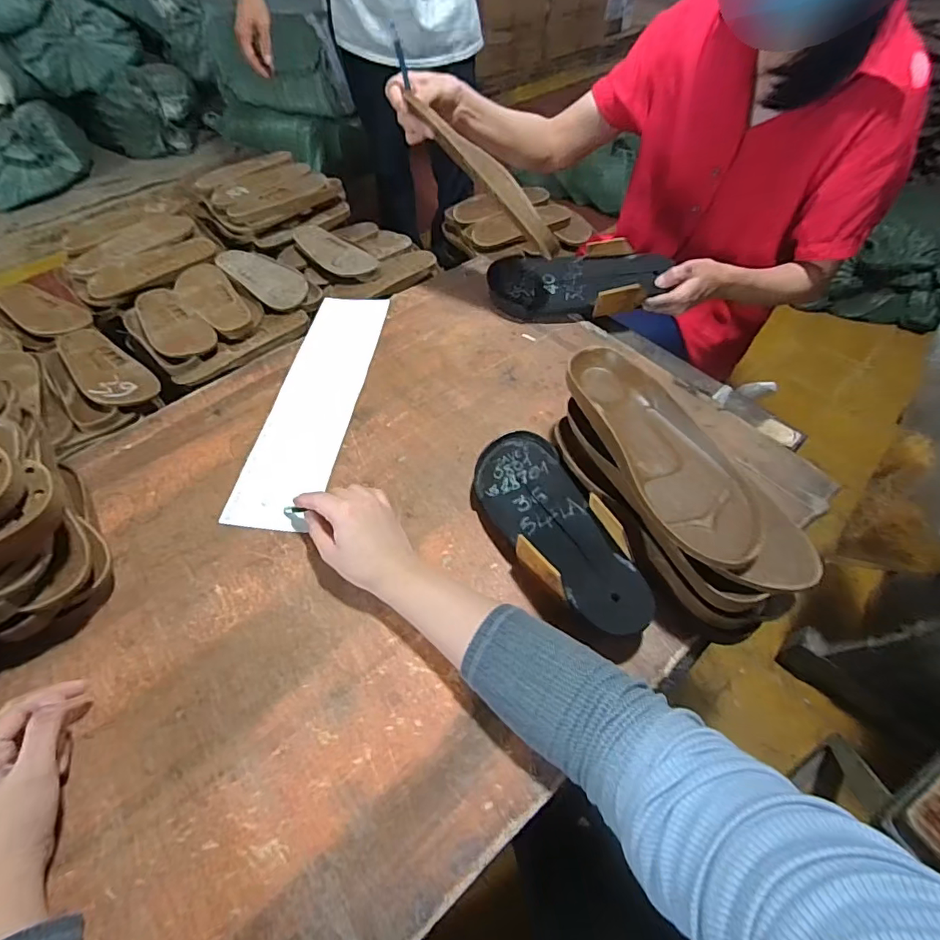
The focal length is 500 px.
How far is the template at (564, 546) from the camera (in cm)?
48.9
